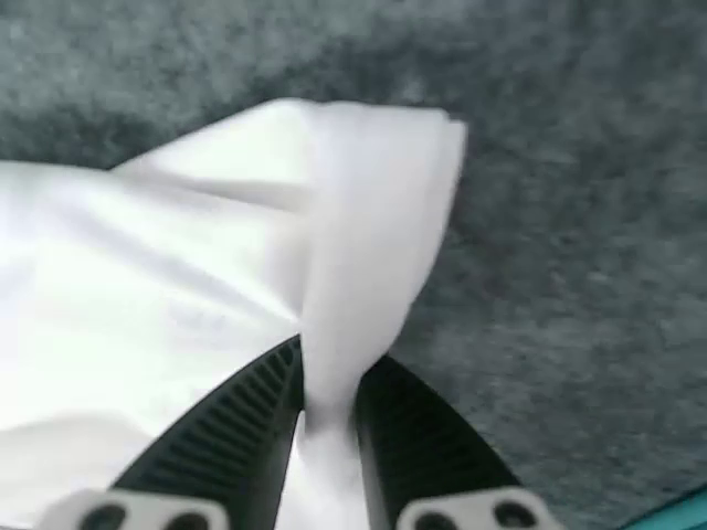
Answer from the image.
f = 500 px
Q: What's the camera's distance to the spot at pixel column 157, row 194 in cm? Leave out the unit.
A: 10.6
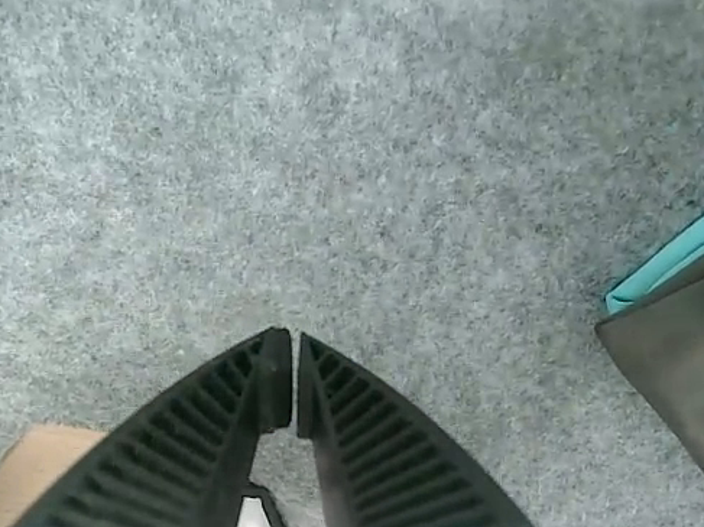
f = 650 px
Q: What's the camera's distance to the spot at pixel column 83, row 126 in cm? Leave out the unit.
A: 21.6
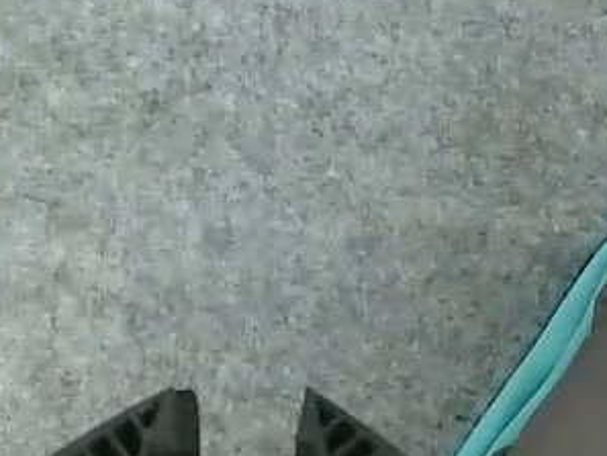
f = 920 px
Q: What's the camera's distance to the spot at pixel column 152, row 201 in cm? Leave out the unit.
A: 30.2
